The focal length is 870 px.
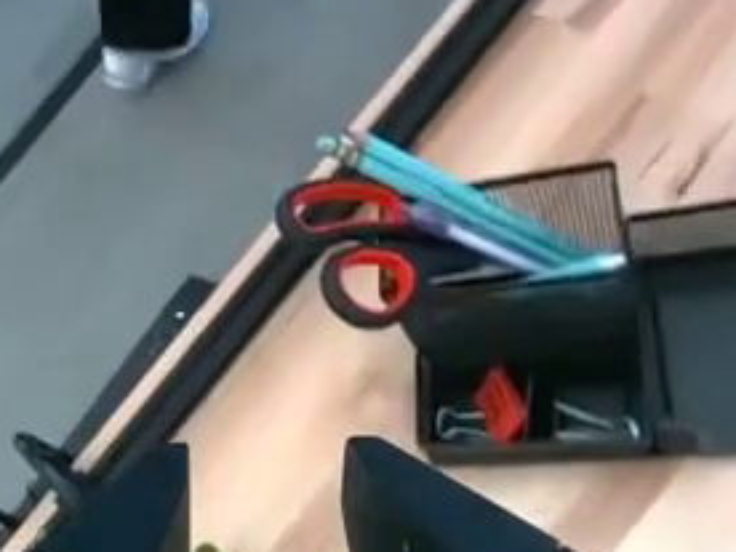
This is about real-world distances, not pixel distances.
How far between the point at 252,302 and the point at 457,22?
0.218m

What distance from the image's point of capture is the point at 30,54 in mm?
2100

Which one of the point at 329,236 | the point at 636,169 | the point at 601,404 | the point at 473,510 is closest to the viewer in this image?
the point at 473,510

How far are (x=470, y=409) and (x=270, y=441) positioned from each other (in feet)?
0.372

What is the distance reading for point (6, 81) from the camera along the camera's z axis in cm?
207.8

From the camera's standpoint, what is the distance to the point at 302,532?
0.460 meters

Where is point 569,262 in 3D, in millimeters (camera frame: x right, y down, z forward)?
(86, -5, 406)

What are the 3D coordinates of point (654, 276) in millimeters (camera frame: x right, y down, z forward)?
(141, 1, 474)

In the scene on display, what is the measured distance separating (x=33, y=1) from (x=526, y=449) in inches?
85.27

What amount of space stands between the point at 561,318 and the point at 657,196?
0.395ft

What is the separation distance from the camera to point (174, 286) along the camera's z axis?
5.395 feet

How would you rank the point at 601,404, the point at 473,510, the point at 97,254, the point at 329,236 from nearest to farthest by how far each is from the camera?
the point at 473,510, the point at 329,236, the point at 601,404, the point at 97,254

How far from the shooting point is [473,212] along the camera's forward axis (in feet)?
1.327

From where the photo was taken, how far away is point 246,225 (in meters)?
1.663

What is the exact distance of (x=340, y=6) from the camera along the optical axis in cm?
184.6

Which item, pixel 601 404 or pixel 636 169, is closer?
pixel 601 404

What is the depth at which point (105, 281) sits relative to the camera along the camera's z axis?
1.701 m

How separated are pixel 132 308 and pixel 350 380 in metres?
1.244

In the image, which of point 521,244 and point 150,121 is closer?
point 521,244

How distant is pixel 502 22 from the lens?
1.888ft

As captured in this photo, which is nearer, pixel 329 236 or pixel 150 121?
pixel 329 236

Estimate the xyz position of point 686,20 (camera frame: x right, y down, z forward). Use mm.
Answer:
(175, -144, 543)

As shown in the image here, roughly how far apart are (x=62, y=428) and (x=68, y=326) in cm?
22.0
